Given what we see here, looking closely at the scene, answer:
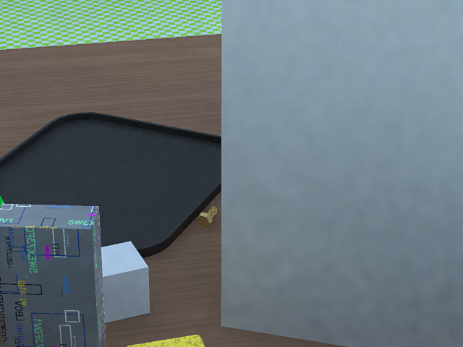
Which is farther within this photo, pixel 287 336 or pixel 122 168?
pixel 122 168

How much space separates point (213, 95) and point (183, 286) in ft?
1.64

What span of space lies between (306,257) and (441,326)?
0.14 metres

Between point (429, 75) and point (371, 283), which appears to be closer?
point (429, 75)

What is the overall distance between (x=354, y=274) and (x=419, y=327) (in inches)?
3.13

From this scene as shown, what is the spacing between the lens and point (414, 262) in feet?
3.54

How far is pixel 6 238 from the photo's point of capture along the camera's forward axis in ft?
3.31

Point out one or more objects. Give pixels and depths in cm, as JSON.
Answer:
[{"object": "tray", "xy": [118, 175], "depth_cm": 145.1}, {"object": "bolt", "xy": [207, 217], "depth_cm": 133.6}]

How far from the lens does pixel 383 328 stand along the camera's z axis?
1.12 m

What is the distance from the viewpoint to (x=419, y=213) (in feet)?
3.46

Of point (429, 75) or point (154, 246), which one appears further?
point (154, 246)

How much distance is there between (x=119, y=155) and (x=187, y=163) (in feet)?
0.29

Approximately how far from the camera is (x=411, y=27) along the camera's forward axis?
0.98 meters

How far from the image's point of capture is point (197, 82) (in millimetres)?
1720

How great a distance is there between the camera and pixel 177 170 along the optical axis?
57.56 inches

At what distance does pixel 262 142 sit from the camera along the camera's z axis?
3.498ft

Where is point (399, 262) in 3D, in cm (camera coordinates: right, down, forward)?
(15.4, 8.2, 108.4)

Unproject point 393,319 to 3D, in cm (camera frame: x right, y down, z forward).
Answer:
(15.3, 13.7, 111.3)
